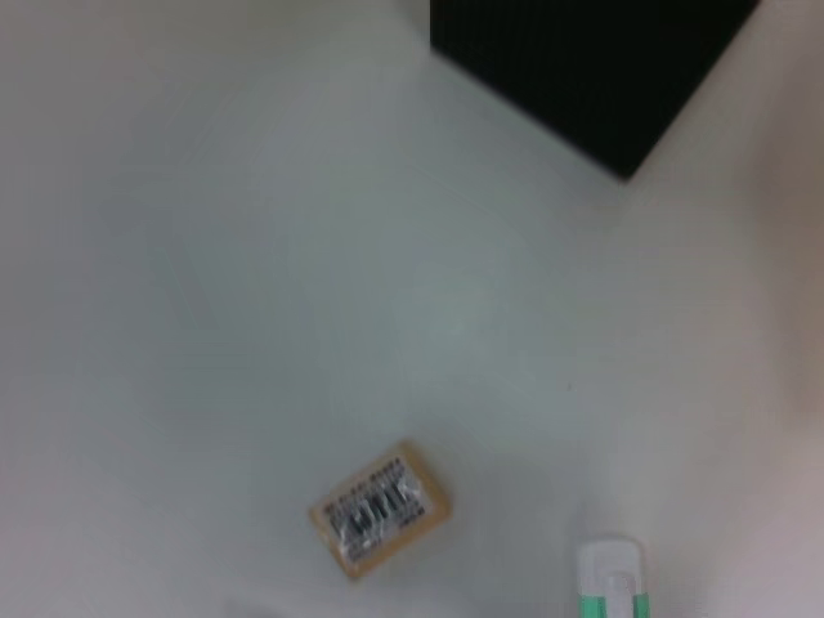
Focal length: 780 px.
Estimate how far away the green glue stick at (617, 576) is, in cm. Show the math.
Actual size ≈ 1.7 cm
Edges: (577, 576), (643, 576)
Apparent size = 643 - 577 = 66 px
Distance from the camera = focal length · actual size / apparent size = 780 · 1.7 / 66 = 20.1 cm
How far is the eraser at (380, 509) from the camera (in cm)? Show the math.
Actual size ≈ 3.3 cm
Edges: (327, 545), (434, 474)
Apparent size = √((434 - 327)² + (545 - 474)²) = 128 px
Distance from the camera = focal length · actual size / apparent size = 780 · 3.3 / 128 = 20.1 cm
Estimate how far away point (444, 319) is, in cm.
22.1
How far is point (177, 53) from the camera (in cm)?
23.2
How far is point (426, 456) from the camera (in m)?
0.216
